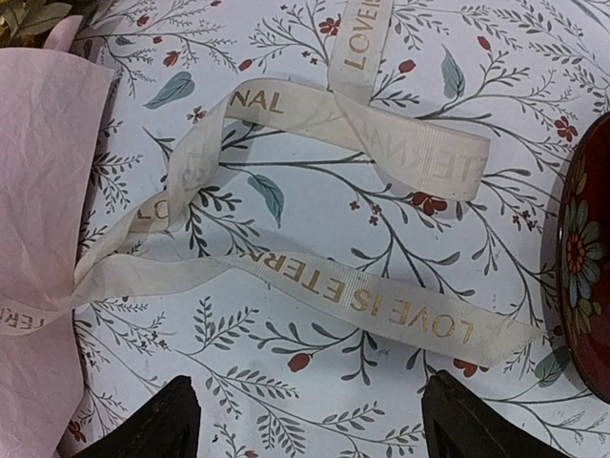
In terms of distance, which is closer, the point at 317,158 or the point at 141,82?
the point at 317,158

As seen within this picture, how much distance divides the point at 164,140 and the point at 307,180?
0.083 meters

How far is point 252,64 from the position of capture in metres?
0.157

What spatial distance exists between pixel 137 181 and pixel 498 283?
0.190m

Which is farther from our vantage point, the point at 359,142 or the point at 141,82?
the point at 141,82

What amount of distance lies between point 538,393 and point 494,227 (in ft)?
0.290

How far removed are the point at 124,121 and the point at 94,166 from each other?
3.3 centimetres

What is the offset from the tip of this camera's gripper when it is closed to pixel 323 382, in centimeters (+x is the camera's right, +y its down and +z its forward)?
(0.6, 1.8, 4.2)

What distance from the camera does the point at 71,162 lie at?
0.148m

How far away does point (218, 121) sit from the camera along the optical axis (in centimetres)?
12.6

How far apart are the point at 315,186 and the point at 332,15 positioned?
10.0cm

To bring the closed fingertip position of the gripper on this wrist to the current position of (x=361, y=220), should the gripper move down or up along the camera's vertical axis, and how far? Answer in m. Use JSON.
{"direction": "up", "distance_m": 0.055}

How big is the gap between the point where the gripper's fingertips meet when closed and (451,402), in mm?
43

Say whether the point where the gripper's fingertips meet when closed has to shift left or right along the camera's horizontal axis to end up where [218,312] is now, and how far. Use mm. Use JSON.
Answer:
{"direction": "left", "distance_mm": 43}

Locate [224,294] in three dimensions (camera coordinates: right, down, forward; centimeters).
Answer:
(-3.8, 3.2, 14.7)

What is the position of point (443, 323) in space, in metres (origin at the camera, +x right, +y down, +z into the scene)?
(0.060, 0.043, 0.129)

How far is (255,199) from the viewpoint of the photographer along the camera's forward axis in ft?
0.488

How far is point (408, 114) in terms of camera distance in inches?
5.59

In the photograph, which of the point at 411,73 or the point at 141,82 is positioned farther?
the point at 141,82

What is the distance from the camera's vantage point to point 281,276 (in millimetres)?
133

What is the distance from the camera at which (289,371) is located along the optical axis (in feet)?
0.454

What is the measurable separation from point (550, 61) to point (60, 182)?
286 mm

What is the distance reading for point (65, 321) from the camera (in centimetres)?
15.2

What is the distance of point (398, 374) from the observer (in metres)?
0.131

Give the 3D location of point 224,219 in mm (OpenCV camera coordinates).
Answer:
(-39, -3, 150)
